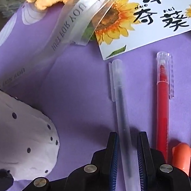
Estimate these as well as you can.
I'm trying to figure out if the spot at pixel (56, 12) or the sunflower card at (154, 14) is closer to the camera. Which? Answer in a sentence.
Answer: The sunflower card at (154, 14) is the nearer one.
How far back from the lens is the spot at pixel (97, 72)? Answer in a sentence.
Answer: I'd estimate 15.8 centimetres.
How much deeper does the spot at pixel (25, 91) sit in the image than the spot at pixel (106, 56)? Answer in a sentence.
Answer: Depth difference is 4.6 centimetres.
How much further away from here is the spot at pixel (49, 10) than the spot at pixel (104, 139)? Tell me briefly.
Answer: Roughly 10.0 centimetres farther from the camera.
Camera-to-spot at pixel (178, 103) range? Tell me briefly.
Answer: 12.3 centimetres from the camera.
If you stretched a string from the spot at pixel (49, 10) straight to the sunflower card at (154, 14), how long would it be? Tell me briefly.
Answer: 17.6 centimetres
